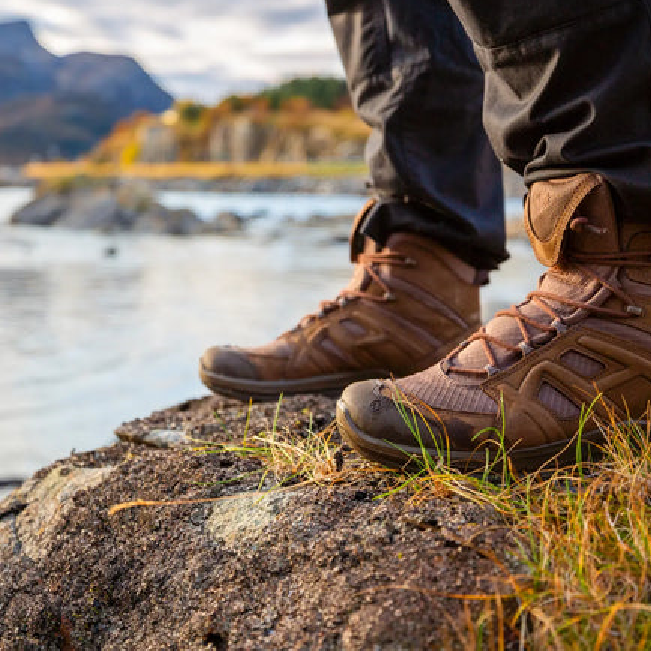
Please report the distance between the lens and the boot tongue @ (x=555, y=257).
85.3 centimetres

How far is the rubber outsole @ (x=528, y=455) from where the picture was taken?
82.1 centimetres

the depth at the brown hiking boot @ (x=572, y=350)?
84.1 centimetres

Please report the distance between the lens and the boot lace @ (x=560, y=299).
85.5 centimetres

In this image, is the point at (x=593, y=233) over 200 centimetres away from the camera? Return a boolean.
False

Quick one: depth of the point at (x=456, y=206)?
108.0 centimetres

Find the depth of the point at (x=116, y=491).
90.0 centimetres

